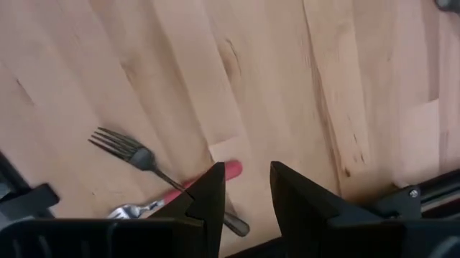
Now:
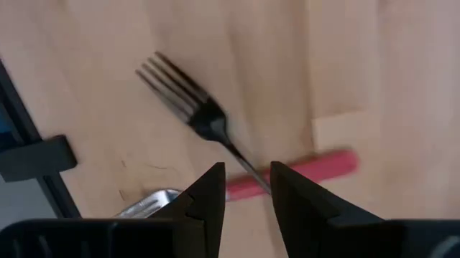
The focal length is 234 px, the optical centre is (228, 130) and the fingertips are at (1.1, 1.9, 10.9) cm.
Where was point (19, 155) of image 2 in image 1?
[17, 202]
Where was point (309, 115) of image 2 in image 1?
[205, 144]
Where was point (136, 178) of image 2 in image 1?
[103, 201]
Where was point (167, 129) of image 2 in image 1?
[117, 168]
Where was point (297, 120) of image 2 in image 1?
[197, 149]
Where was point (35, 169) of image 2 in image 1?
[30, 209]
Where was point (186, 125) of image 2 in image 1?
[128, 164]
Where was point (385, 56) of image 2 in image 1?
[241, 105]
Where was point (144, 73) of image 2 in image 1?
[93, 140]
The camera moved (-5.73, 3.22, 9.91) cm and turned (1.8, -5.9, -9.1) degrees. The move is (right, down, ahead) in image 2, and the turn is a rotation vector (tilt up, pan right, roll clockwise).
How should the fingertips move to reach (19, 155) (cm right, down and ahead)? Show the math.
Match in image 1: (17, 202)
Lens distortion: small
Corrected for the turn = (17, 202) rotated by (-1.8, 5.9, 9.1) degrees = (47, 174)
Parallax in x = 47 − 19 = 28 px
Pixels from centre = 47 − 228 = -181 px
Depth = (focal length × move right − pixels from centre × move ahead) ÷ parallax = (234 × (-5.73) − (-181) × 9.91) ÷ 28 = (-1340.82 − (-1793.71)) ÷ 28 = 452.89 ÷ 28 = 16.2 cm
Right of the camera ≈ -14.7 cm
Down from the camera ≈ 1.8 cm
Offset = (right, down, depth) − fingertips = (-14.7, 1.8, 16.2) − (1.1, 1.9, 10.9) = (-15.8, -0.1, 5.3) cm
Between the fingers? no
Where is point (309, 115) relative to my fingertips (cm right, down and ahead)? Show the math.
Match in image 1: (205, 144)
Lens distortion: small
Corrected for the turn = (205, 144) rotated by (-1.8, 5.9, 9.1) degrees = (227, 149)
Parallax in x = 227 − 309 = -82 px
Pixels from centre = 227 − 228 = -1 px
Depth = (focal length × move right − pixels from centre × move ahead) ÷ parallax = (234 × (-5.73) − (-1) × 9.91) ÷ (-82) = (-1340.82 − (-9.91)) ÷ (-82) = -1330.91 ÷ (-82) = 16.2 cm
Right of the camera = (x − centre x) × depth ÷ focal length = (309 − 228) × 16.2 ÷ 234 = 5.6 cm
Down from the camera = (y − centre y) × depth ÷ focal length = (115 − 130) × 16.2 ÷ 234 = -1.0 cm
Offset = (right, down, depth) − fingertips = (5.6, -1.0, 16.2) − (1.1, 1.9, 10.9) = (4.5, -2.9, 5.3) cm
Between the fingers? no
